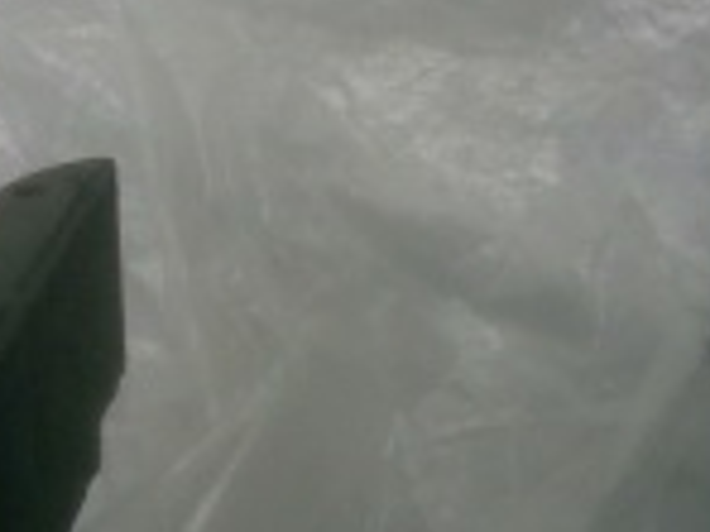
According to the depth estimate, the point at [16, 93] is 15.2 cm from the camera.
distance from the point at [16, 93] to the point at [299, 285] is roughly 5.2 cm
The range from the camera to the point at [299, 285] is 14.2 cm.
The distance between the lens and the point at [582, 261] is 13.9 cm.
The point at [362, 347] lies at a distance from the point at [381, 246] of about 1.4 cm.
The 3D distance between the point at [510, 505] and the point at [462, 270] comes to 3.0 cm.
